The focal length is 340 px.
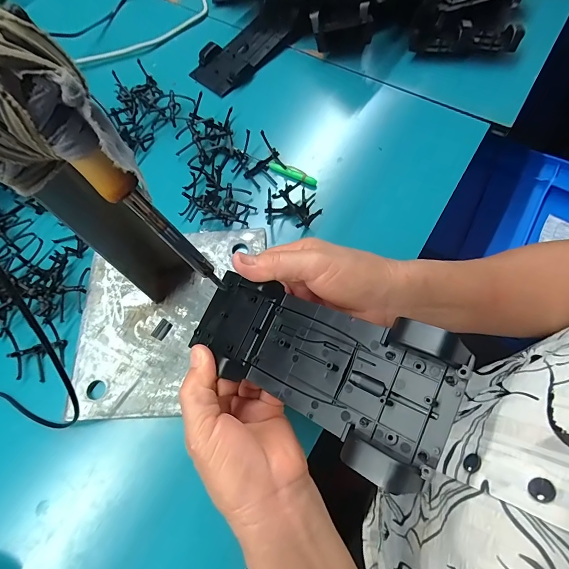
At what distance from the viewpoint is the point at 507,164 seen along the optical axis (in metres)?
0.616

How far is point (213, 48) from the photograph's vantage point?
50.3 cm

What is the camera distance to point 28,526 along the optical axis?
30.0 centimetres

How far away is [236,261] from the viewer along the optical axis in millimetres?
243

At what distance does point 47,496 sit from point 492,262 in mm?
440

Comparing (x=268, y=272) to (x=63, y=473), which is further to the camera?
(x=63, y=473)

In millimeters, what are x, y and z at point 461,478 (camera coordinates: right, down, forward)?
(116, 128, 226)

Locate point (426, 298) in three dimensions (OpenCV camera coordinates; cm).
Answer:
(10.7, 1.0, 26.0)

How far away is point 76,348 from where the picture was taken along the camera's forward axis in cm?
35.6

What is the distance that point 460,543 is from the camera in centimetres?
20.6

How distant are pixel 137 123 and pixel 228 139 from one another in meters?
0.138

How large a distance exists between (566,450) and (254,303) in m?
0.208

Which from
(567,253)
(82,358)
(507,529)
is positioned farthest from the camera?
(82,358)

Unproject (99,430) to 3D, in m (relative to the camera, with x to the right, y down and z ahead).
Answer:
(-0.175, 0.138, 0.327)

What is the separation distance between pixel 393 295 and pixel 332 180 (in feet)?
0.726

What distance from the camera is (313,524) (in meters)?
0.217

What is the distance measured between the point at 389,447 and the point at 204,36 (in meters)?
0.596

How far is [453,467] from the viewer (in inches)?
9.33

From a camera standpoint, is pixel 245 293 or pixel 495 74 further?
pixel 495 74

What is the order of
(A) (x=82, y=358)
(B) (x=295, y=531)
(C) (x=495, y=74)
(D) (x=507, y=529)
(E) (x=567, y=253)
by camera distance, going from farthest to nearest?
(C) (x=495, y=74) > (A) (x=82, y=358) > (E) (x=567, y=253) > (B) (x=295, y=531) > (D) (x=507, y=529)

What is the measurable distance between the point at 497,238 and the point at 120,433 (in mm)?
675

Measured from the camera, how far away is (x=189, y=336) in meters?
0.353

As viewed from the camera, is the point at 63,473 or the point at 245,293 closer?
the point at 245,293
